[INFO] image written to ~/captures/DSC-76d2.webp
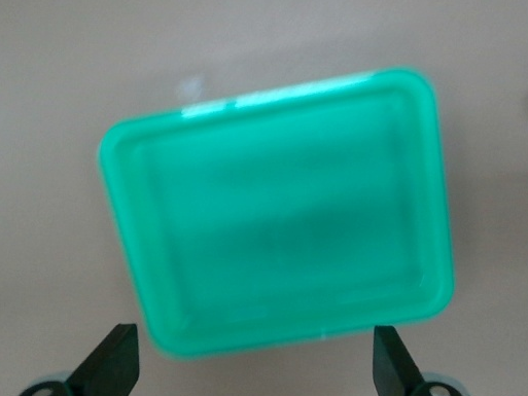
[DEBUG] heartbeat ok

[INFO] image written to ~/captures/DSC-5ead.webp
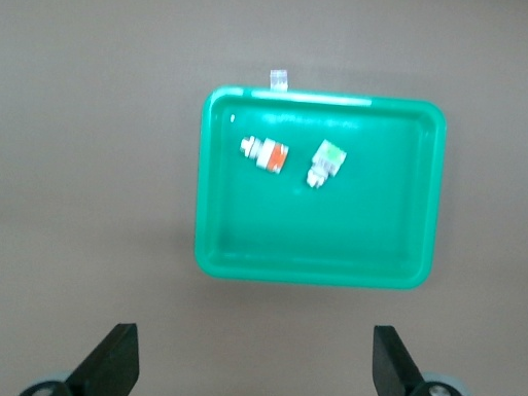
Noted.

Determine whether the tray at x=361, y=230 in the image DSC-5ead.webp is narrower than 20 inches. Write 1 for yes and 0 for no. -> 1
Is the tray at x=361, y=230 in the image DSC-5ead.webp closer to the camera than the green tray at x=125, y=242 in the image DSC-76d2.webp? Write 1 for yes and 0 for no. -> 0
